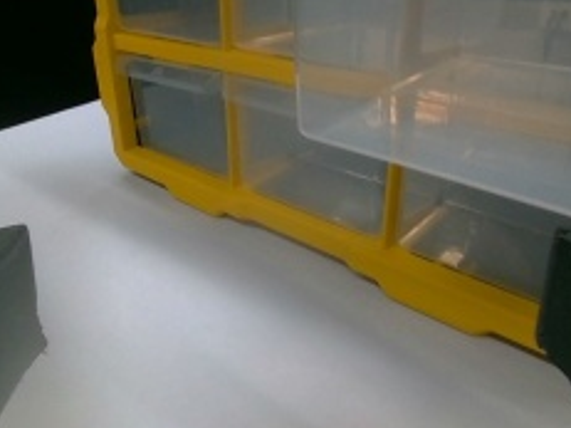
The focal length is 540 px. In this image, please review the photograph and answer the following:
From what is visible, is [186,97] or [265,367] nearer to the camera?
[265,367]

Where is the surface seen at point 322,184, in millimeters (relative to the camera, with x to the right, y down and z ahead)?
(22, -18, 336)

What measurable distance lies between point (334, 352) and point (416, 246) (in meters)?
0.077

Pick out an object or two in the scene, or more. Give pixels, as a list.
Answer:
- drawer (505, 63)

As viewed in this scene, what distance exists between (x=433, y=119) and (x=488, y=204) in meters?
0.108

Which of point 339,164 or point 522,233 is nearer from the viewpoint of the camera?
point 522,233

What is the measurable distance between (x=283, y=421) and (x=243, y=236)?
15.7cm

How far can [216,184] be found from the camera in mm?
387

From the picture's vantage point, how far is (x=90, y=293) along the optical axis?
1.026ft

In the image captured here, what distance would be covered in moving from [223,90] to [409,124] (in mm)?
180

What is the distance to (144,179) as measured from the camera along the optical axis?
45.5cm

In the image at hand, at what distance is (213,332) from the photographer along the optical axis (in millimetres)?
284

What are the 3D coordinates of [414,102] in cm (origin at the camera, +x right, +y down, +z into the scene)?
(4.2, -3.7, 18.3)

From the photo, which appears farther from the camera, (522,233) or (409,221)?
(409,221)

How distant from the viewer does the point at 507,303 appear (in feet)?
0.879

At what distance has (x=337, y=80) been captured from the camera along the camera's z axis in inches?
7.61

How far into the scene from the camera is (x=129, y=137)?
44.6 centimetres

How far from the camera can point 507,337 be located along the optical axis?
27.1 centimetres
